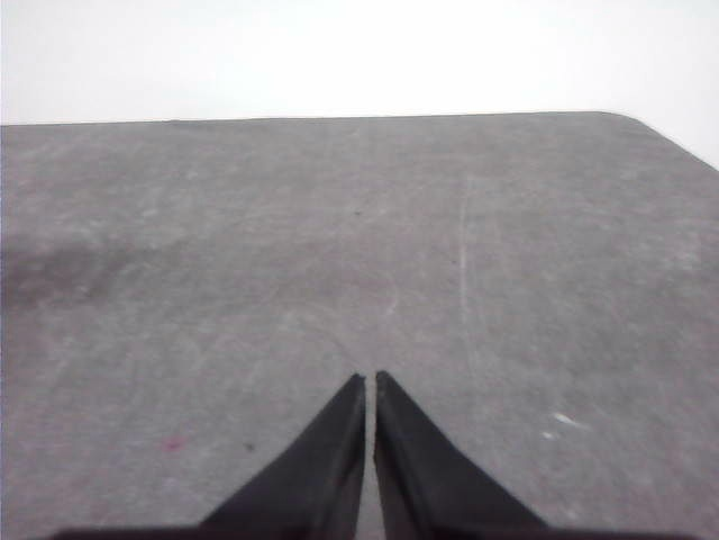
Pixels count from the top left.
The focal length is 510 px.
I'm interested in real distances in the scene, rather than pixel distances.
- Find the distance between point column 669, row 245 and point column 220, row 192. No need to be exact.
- 40 cm
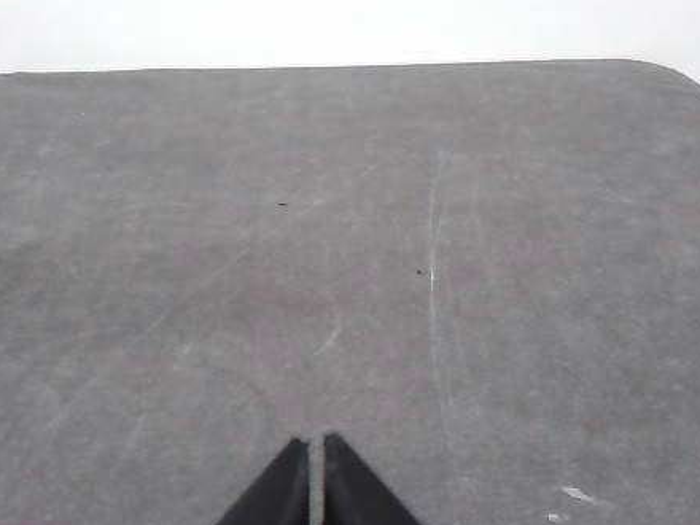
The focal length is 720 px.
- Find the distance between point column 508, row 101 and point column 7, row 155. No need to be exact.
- 41 cm
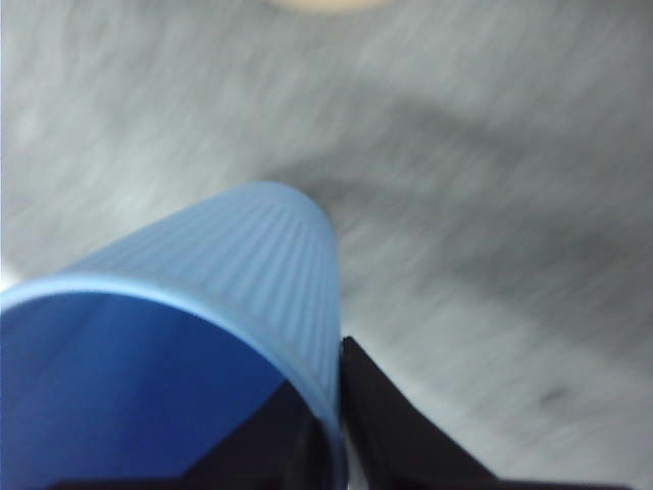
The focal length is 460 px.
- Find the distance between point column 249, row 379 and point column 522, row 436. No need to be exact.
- 10 cm
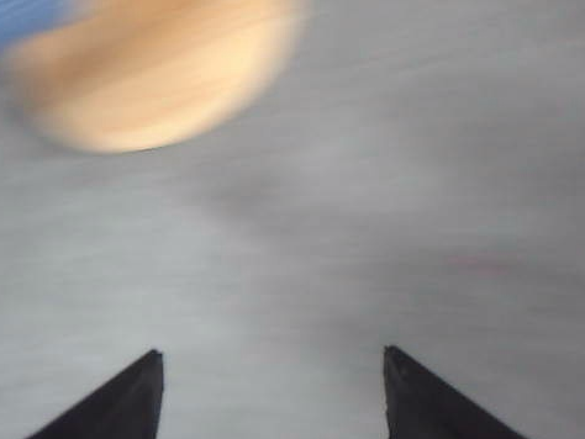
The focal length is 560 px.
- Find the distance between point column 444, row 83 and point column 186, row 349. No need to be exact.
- 18 cm
